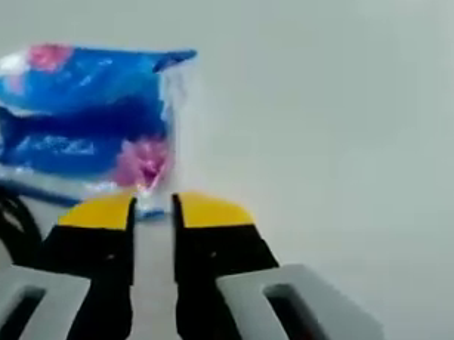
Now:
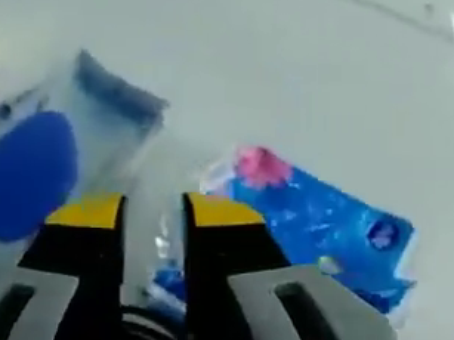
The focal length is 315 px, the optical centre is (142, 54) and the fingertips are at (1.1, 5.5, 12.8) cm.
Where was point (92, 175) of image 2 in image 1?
out of view
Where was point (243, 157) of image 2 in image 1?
[36, 54]
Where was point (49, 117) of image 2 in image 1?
out of view
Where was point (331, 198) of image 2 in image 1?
[106, 58]
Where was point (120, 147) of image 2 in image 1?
out of view
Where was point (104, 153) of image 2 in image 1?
out of view
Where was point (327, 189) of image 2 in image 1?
[104, 53]
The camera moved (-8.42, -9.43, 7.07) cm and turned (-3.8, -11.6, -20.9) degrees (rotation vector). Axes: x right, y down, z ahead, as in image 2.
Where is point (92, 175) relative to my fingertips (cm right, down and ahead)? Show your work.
In image 1: out of view, so can't triangulate
Estimated depth ≈ 17.9 cm
Right of the camera ≈ -3.1 cm
Down from the camera ≈ 7.3 cm
From the fingertips = (right, down, depth) − fingertips = (-3.1, 7.3, 17.9) − (1.1, 5.5, 12.8) = (-4.2, 1.8, 5.1) cm
If I closed now, would that point be between the fingertips? no
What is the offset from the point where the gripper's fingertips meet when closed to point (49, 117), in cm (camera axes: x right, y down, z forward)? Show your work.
In image 1: out of view, so can't triangulate
Estimated depth ≈ 21.3 cm
Right of the camera ≈ -6.6 cm
Down from the camera ≈ 4.5 cm
From the fingertips = (right, down, depth) − fingertips = (-6.6, 4.5, 21.3) − (1.1, 5.5, 12.8) = (-7.7, -1.0, 8.5) cm
If I closed now, would that point be between the fingertips? no
